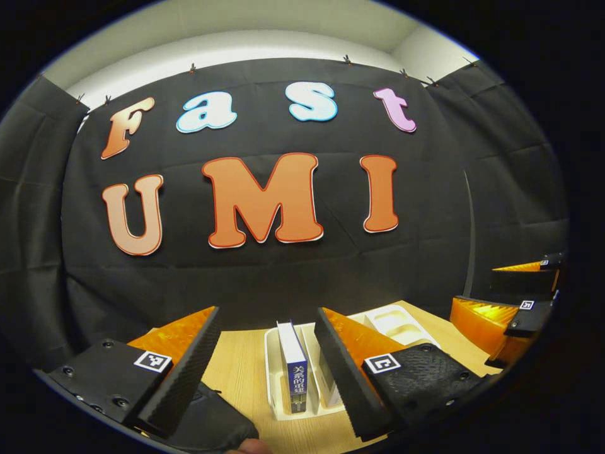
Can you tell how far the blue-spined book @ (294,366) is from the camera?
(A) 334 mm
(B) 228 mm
B
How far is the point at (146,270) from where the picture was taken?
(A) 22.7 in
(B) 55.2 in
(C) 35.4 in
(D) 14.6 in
A
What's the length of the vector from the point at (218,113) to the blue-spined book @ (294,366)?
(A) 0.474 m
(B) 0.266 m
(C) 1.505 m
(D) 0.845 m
D
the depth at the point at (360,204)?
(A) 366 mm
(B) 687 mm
B
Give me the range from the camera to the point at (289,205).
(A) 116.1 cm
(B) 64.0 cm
B
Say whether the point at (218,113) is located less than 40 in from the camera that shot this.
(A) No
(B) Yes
B
